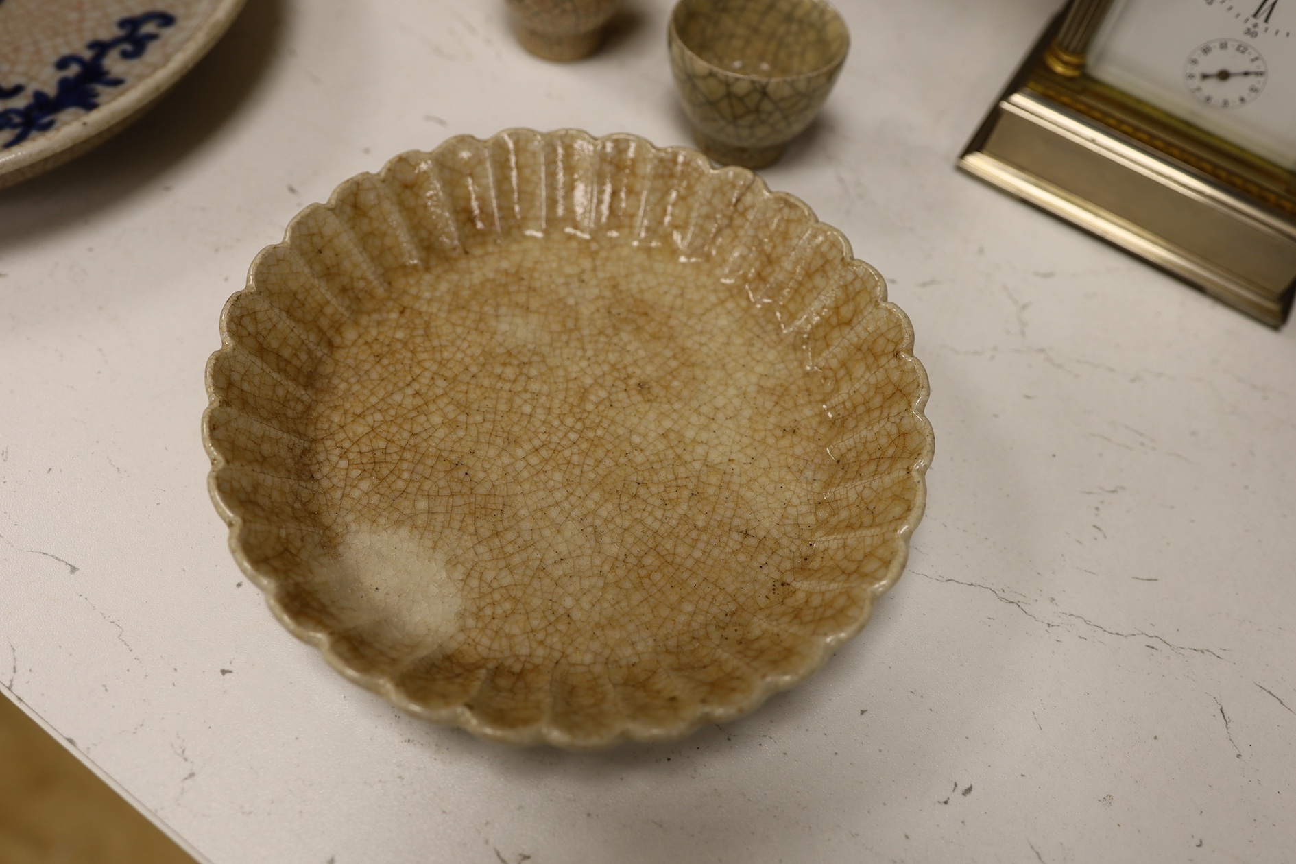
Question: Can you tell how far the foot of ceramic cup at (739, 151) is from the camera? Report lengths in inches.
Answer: 12.5 inches

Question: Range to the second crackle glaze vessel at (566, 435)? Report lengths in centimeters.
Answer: 27.0 centimeters

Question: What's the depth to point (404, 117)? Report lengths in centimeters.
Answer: 33.3 centimeters

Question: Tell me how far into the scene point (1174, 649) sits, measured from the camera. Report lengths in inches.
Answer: 10.5 inches

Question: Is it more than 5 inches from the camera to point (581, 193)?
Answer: yep

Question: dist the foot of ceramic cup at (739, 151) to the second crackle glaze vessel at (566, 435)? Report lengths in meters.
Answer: 0.098 meters

